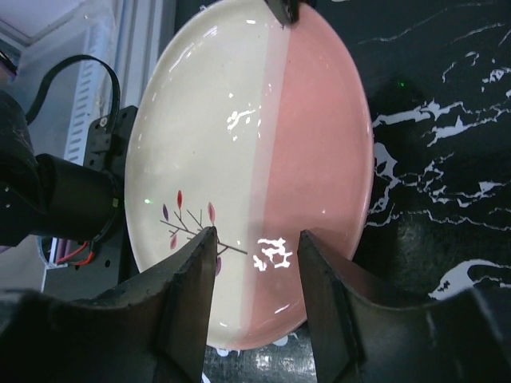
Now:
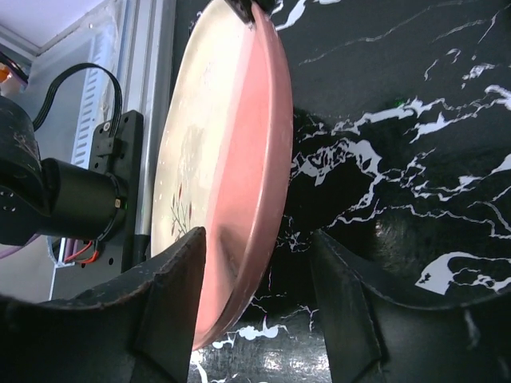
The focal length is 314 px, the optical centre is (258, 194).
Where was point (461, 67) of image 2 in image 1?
[480, 70]
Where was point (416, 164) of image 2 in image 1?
[433, 169]
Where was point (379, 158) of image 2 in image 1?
[395, 161]
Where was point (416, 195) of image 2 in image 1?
[434, 200]
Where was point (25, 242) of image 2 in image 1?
[19, 241]
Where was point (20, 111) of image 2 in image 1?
[15, 104]
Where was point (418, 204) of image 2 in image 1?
[436, 210]
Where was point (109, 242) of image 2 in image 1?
[106, 244]
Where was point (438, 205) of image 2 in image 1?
[457, 211]
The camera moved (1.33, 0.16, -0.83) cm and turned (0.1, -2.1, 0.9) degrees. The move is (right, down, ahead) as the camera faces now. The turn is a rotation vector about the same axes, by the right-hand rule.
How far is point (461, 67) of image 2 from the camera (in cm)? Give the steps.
Match in image 1: (480, 70)
Lens distortion: small
With the camera's turn undone = (480, 70) rotated by (-0.1, 2.1, -0.9) degrees = (496, 64)
Shift in x = 496 - 461 = 35 px
Pixels from centre = 496 - 258 = 238 px
Depth = (focal length · move right - pixels from centre · move ahead) / shift = (314 · 1.33 - 238 · (-0.83)) / 35 = (417.62 - (-197.54)) / 35 = 615.16 / 35 = 17.6 cm
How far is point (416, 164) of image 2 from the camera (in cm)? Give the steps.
Match in image 1: (433, 169)
Lens distortion: small
With the camera's turn undone = (433, 169) rotated by (-0.1, 2.1, -0.9) degrees = (448, 166)
Shift in x = 448 - 416 = 32 px
Pixels from centre = 448 - 258 = 190 px
Depth = (focal length · move right - pixels from centre · move ahead) / shift = (314 · 1.33 - 190 · (-0.83)) / 32 = (417.62 - (-157.7)) / 32 = 575.32 / 32 = 18.0 cm
